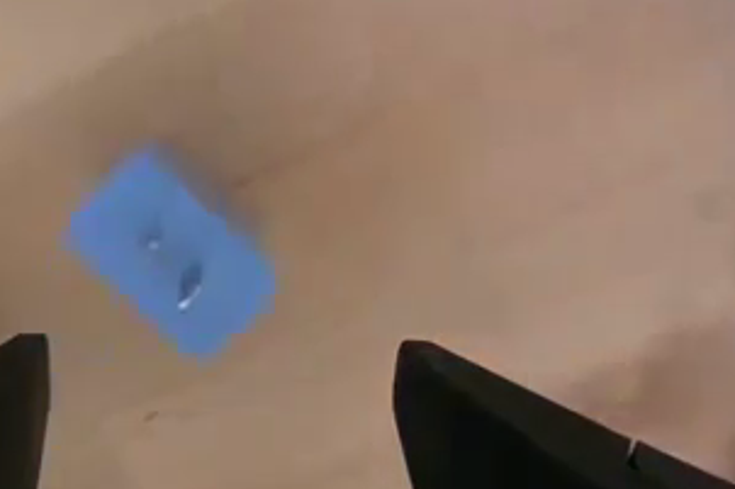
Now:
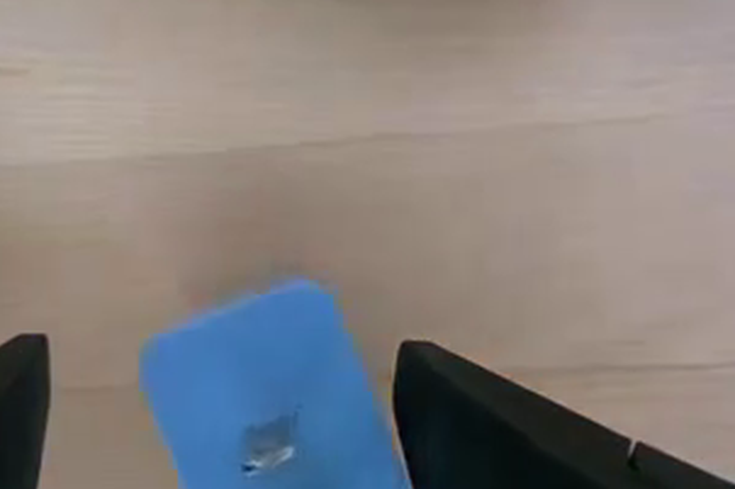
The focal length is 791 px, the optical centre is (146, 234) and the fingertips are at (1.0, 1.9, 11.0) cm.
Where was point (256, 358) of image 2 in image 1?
[135, 205]
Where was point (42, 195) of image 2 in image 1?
out of view
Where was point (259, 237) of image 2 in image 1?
[114, 126]
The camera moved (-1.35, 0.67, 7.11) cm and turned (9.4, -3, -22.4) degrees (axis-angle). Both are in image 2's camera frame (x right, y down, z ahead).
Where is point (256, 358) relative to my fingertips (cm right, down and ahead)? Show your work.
Match in image 1: (135, 205)
Lens distortion: small
Without the rotation = (135, 205) rotated by (-9.4, 3, 22.4) degrees = (162, 338)
Parallax in x = 162 - 256 = -94 px
Pixels from centre = 162 - 146 = 16 px
Depth = (focal length * move right - pixels from centre * move ahead) / parallax = (791 * (-1.35) - 16 * 7.11) / (-94) = (-1067.85 - 113.76) / (-94) = -1181.61 / (-94) = 12.6 cm
Right of the camera = (x - centre x) * depth / focal length = (256 - 146) * 12.6 / 791 = 1.8 cm
Down from the camera = (y - centre y) * depth / focal length = (358 - 234) * 12.6 / 791 = 2.0 cm
Offset = (right, down, depth) - fingertips = (1.8, 2.0, 12.6) - (1.0, 1.9, 11.0) = (0.8, 0.1, 1.6) cm
Would closing now pinch that exact spot? no
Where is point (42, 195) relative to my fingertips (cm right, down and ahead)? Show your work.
Match in image 1: out of view, so can't triangulate
Depth ≈ 16.0 cm
Right of the camera = (x - centre x) * depth / focal length = (42 - 146) * 16.0 / 791 = -2.1 cm
Down from the camera = (y - centre y) * depth / focal length = (195 - 234) * 16.0 / 791 = -0.8 cm
Offset = (right, down, depth) - fingertips = (-2.1, -0.8, 16.0) - (1.0, 1.9, 11.0) = (-3.1, -2.7, 5.0) cm
Would closing now pinch that exact spot? no
